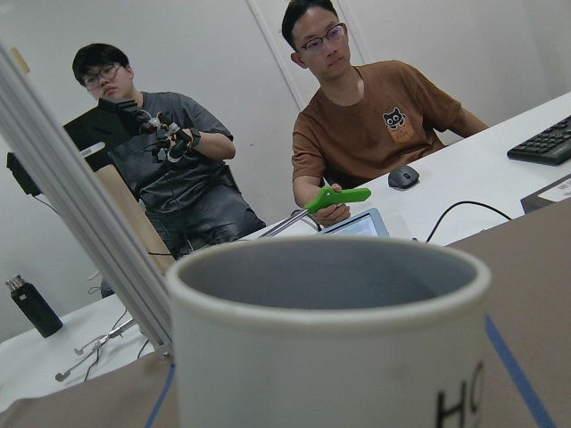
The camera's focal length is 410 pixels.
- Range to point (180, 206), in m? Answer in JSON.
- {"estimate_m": 1.60}
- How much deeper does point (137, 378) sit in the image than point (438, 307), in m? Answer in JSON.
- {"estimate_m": 0.52}
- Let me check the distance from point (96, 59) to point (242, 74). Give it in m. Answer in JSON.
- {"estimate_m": 0.93}
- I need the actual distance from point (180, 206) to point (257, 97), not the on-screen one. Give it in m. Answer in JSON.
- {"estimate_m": 1.00}
